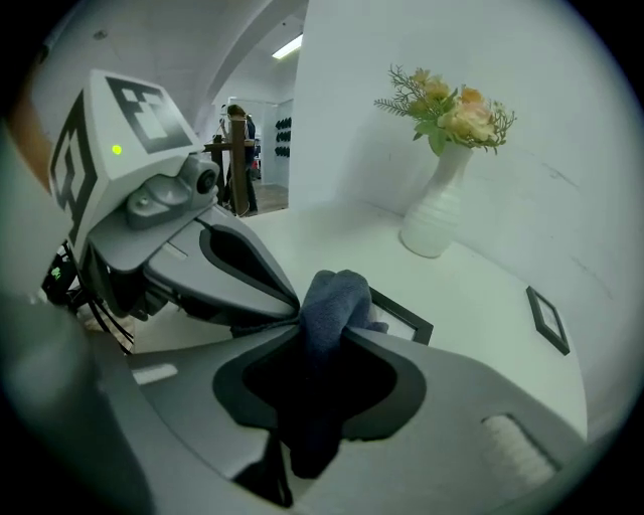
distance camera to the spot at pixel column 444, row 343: 12.1 centimetres.
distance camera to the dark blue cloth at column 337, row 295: 10.9 centimetres.
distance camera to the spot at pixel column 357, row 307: 11.4 centimetres.
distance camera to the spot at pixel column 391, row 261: 23.6 centimetres.
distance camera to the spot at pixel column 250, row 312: 8.2 centimetres.
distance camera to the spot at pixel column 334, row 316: 9.9 centimetres.
